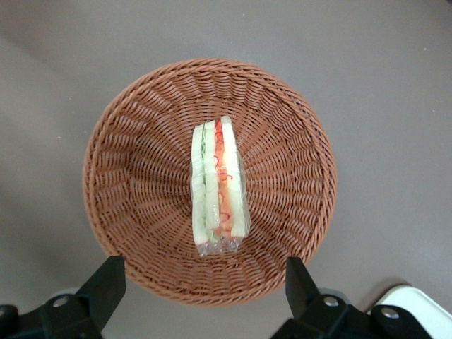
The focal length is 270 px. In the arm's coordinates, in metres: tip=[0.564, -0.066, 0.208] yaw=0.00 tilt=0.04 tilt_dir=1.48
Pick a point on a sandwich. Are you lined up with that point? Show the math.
Sandwich: at (219, 186)
Where the gripper would land: (213, 220)
Gap right in the picture ≈ 0.006 m
Gap up in the picture ≈ 0.027 m
Picture right, in the arm's axes = (cos(yaw), sin(yaw)) = (cos(0.00), sin(0.00)) = (1.000, 0.000)
Picture up, in the arm's axes = (-sin(yaw), cos(yaw)) = (0.000, 1.000)
Move = gap right · picture right + gap up · picture up = 0.006 · (1.000, 0.000) + 0.027 · (0.000, 1.000) = (0.006, 0.027) m
Goal = tip + move = (0.564, -0.066) + (0.006, 0.027) = (0.570, -0.039) m
Distance to move = √(0.006² + 0.027²) = 0.028 m
Lined up (within 0.02 m)? 0.028 ≥ 0.02, so no
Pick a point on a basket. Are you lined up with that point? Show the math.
Basket: at (142, 141)
Where the gripper would land: (213, 220)
Gap right in the picture ≈ -0.094 m
Gap up in the picture ≈ 0.070 m
Picture right, in the arm's axes = (cos(yaw), sin(yaw)) = (cos(0.00), sin(0.00)) = (1.000, 0.000)
Picture up, in the arm's axes = (-sin(yaw), cos(yaw)) = (0.000, 1.000)
Move = gap right · picture right + gap up · picture up = -0.094 · (1.000, 0.000) + 0.070 · (0.000, 1.000) = (-0.094, 0.070) m
Goal = tip + move = (0.564, -0.066) + (-0.094, 0.070) = (0.470, 0.004) m
Distance to move = √((-0.094)² + 0.070²) = 0.117 m
Lined up (within 0.02 m)? 0.117 ≥ 0.02, so no
